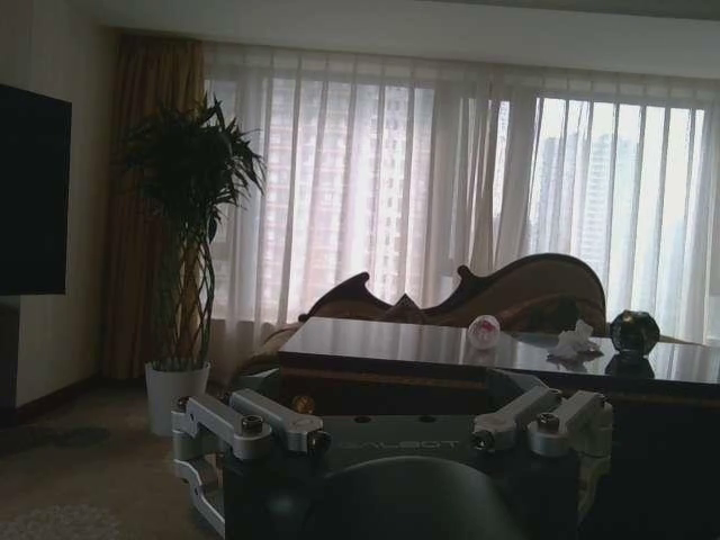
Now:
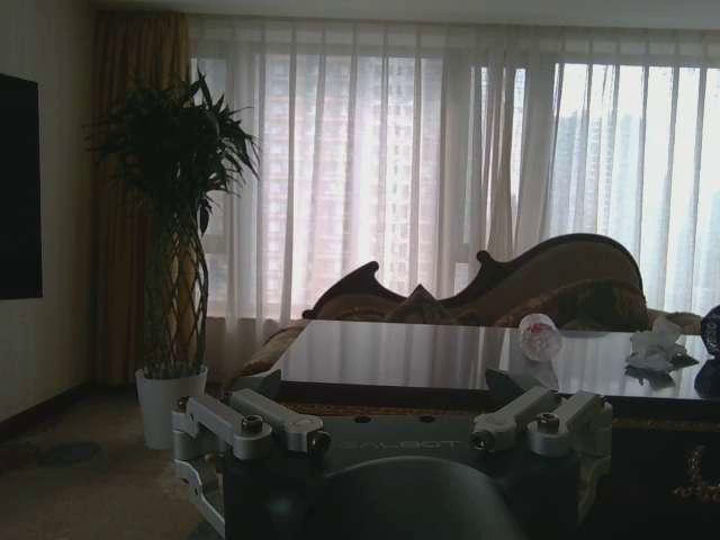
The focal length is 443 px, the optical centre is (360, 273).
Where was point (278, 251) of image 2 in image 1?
[277, 259]
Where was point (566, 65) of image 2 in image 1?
[546, 100]
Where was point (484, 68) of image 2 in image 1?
[471, 99]
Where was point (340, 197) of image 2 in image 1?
[336, 212]
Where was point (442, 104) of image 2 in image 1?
[433, 129]
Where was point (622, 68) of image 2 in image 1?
[596, 104]
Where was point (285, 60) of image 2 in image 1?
[290, 84]
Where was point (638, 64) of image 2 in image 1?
[610, 102]
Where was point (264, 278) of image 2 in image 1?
[263, 284]
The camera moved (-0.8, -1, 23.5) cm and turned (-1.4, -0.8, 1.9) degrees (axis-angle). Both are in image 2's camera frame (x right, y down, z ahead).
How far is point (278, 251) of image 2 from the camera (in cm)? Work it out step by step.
Match in image 1: (277, 259)
Lens distortion: small
With the camera's turn undone = (277, 259) rotated by (1.4, 0.8, -1.9) degrees = (283, 251)
Shift in x = 283 − 278 = 5 px, too small to triangulate
Estimated depth ≈ 279.6 cm
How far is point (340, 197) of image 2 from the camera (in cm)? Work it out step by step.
Match in image 1: (336, 212)
Lens distortion: small
With the camera's turn undone = (336, 212) rotated by (1.4, 0.8, -1.9) degrees = (340, 202)
Shift in y = 202 − 197 = 5 px, too small to triangulate
Estimated depth ≈ 276.7 cm
